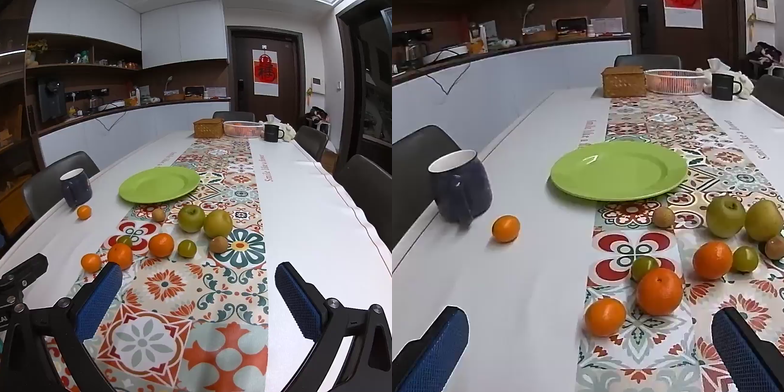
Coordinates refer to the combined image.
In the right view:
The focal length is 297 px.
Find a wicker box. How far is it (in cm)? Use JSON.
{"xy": [623, 81], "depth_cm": 97.5}
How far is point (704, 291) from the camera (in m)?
0.269
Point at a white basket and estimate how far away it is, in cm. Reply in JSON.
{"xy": [675, 81], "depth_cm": 98.3}
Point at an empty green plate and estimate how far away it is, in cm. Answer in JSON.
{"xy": [619, 169], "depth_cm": 49.0}
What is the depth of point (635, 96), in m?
1.002
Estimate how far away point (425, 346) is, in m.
0.077
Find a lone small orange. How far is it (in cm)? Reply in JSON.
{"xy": [505, 228], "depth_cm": 34.9}
